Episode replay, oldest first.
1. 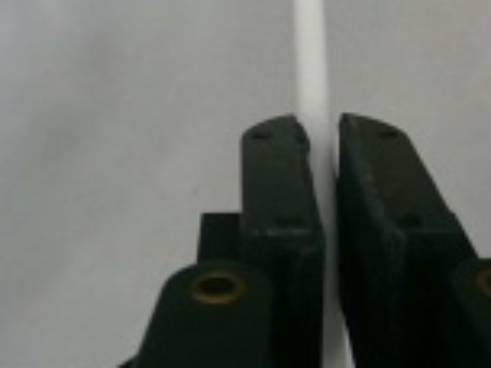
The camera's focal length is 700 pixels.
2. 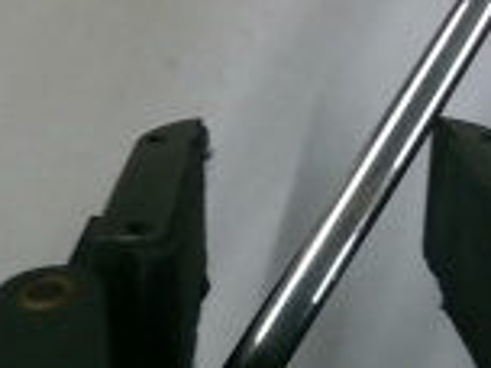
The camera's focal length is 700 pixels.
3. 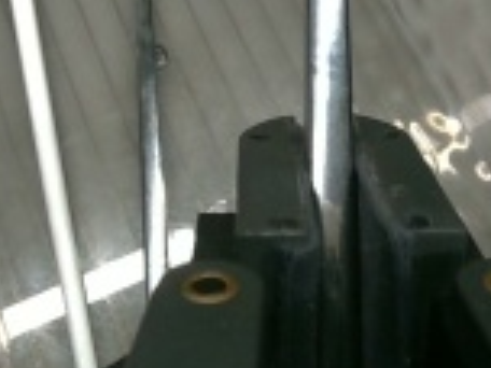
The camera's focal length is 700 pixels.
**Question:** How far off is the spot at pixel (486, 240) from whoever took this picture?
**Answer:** 191 millimetres

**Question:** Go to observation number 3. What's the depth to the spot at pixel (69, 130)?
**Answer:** 194 millimetres

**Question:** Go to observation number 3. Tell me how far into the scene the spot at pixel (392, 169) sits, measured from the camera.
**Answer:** 90 millimetres

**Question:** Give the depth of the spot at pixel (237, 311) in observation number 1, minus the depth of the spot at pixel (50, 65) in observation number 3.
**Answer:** -133 millimetres

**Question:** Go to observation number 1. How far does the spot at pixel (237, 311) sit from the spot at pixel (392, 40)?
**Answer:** 143 millimetres

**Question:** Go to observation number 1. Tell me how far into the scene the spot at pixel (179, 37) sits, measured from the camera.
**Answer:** 187 millimetres

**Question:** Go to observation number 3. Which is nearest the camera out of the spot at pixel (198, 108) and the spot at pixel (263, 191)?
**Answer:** The spot at pixel (263, 191)

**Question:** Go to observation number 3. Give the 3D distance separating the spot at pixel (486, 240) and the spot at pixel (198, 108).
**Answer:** 88 millimetres

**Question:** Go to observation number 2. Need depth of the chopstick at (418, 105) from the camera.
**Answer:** 93 millimetres

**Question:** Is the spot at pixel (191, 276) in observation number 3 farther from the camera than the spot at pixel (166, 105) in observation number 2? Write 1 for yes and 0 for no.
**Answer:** 0

